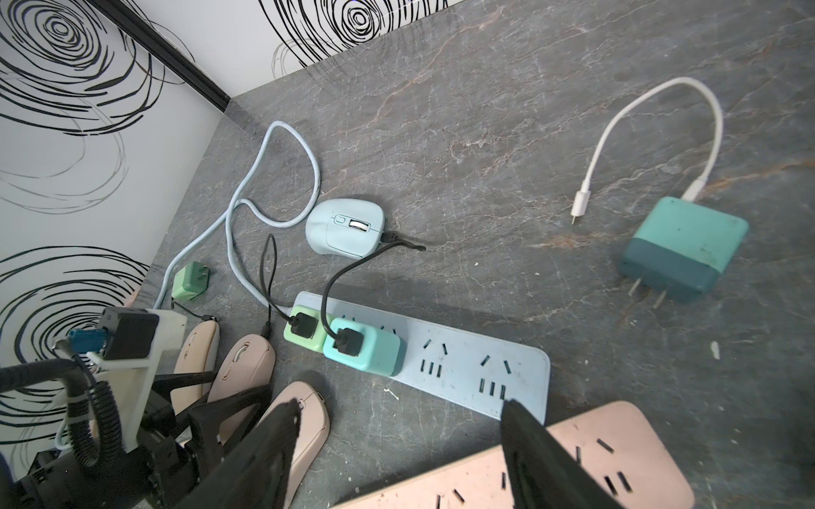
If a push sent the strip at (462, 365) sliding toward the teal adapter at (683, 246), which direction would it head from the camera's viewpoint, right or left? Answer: right
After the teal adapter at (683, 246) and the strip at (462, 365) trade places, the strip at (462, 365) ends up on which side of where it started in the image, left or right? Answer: right
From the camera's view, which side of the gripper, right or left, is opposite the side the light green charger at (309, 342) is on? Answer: right
